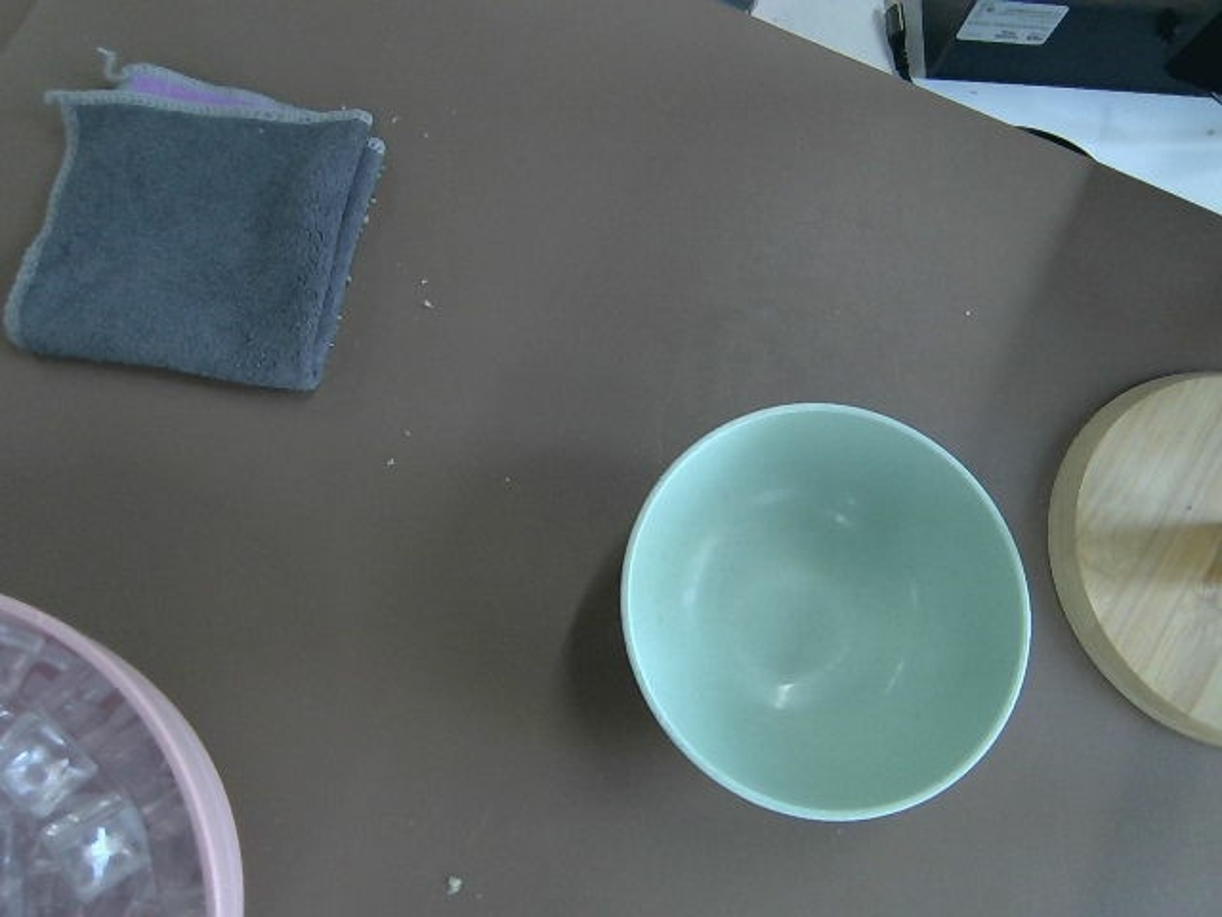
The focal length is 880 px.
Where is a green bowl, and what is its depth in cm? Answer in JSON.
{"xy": [825, 597], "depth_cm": 33.6}
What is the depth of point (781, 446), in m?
0.312
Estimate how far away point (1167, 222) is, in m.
0.391
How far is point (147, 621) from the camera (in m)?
0.330
